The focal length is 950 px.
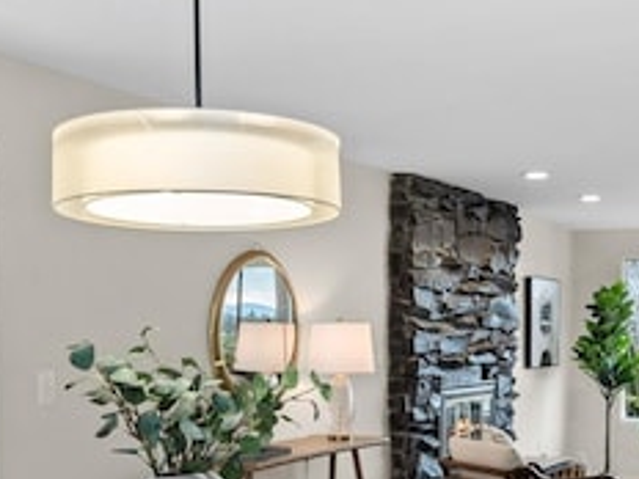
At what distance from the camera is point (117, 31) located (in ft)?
10.8

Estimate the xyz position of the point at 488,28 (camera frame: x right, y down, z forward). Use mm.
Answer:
(569, -694, 3260)

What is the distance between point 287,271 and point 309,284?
0.72ft

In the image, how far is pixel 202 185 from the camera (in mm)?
1639

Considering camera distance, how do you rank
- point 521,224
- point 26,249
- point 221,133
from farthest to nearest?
point 521,224 > point 26,249 > point 221,133

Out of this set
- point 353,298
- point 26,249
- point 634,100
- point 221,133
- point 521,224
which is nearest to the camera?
point 221,133

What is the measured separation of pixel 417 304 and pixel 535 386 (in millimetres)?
2607

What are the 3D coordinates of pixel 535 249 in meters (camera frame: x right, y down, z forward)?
(1.87, 0.10, 8.17)

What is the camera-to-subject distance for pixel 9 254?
11.5ft

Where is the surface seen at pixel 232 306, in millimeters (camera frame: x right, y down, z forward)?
(-429, 345, 4707)

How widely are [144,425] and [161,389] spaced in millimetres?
82

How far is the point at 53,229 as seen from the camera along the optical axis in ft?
12.2

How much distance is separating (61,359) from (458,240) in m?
3.52

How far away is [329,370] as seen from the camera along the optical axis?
4.85 meters

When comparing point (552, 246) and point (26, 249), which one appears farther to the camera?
point (552, 246)

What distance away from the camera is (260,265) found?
193 inches

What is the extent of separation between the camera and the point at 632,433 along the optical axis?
857 cm

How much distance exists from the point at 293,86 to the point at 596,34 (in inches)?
48.9

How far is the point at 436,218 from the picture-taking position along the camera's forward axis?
6264 millimetres

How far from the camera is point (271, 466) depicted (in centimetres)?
443

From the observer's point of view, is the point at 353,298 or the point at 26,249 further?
the point at 353,298

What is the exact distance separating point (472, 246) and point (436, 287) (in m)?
0.67
